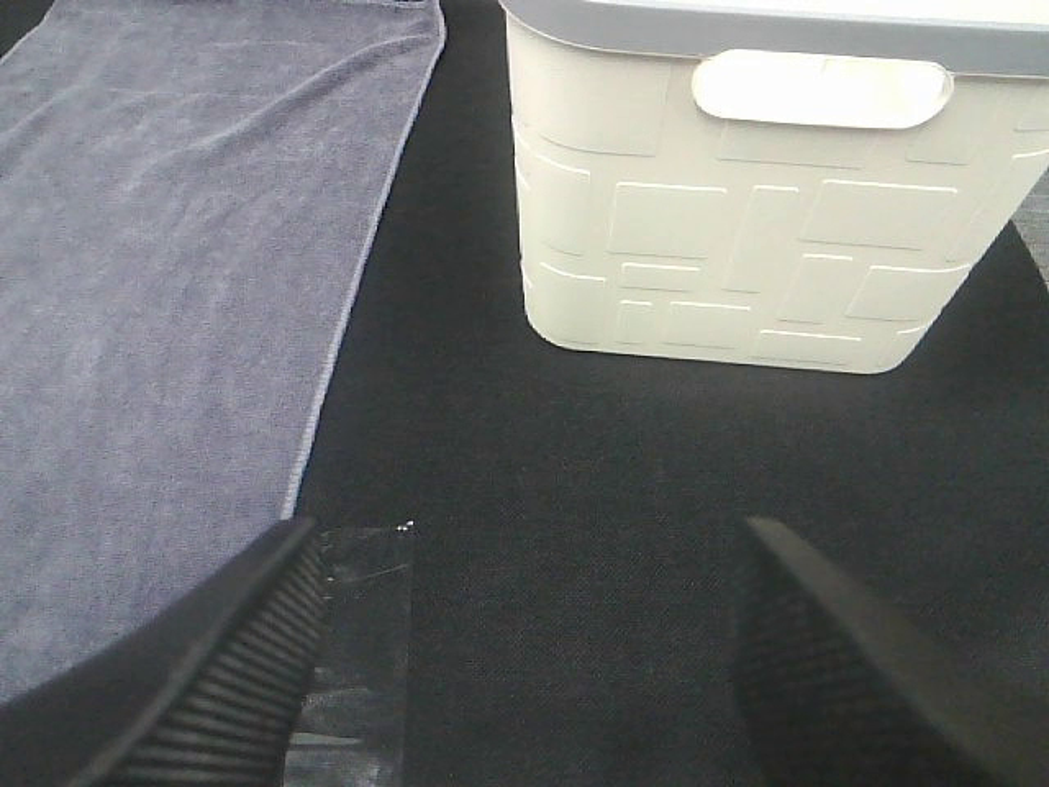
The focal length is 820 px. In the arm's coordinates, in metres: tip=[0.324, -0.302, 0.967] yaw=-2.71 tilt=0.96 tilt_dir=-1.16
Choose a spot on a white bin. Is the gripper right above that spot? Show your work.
White bin: at (738, 197)
Going straight down, the gripper lands: below the picture
Offset right in the picture ~ 0.094 m
Offset up in the picture ~ 0.199 m
Picture right, in the arm's axes = (cos(yaw), sin(yaw)) = (cos(-2.71), sin(-2.71)) = (-0.908, -0.418)
Picture up, in the arm's axes = (-sin(yaw), cos(yaw)) = (0.418, -0.908)
Move = offset right * picture right + offset up * picture up = 0.094 * (-0.908, -0.418) + 0.199 * (0.418, -0.908) = (-0.002, -0.220) m
Goal = tip + move = (0.324, -0.302) + (-0.002, -0.220) = (0.322, -0.522) m
Distance to move = sqrt((-0.002)**2 + (-0.220)**2) = 0.220 m
Lined up (within 0.02 m)? 0.220 >= 0.02, so no
